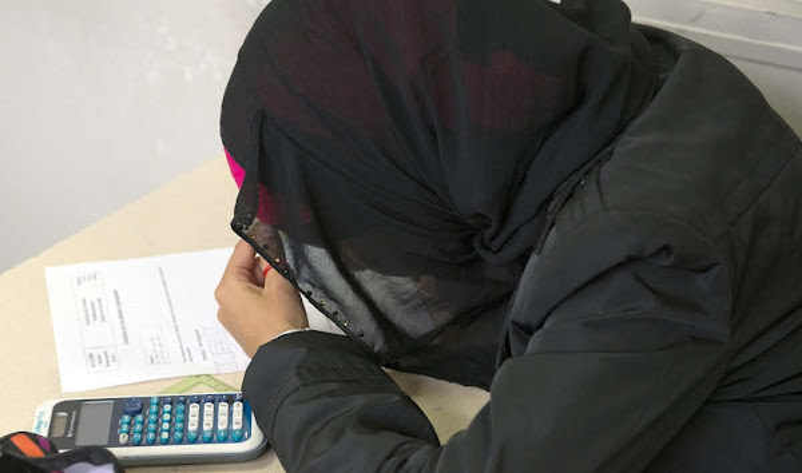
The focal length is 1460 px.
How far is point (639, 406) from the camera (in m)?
1.034
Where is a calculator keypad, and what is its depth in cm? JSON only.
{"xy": [183, 420], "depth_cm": 119.4}
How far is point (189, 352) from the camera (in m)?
1.297
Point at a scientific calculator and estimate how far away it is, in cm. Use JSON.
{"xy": [157, 428], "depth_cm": 119.1}
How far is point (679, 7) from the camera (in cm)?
142.5
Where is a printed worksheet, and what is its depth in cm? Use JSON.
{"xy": [139, 321], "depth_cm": 133.4}
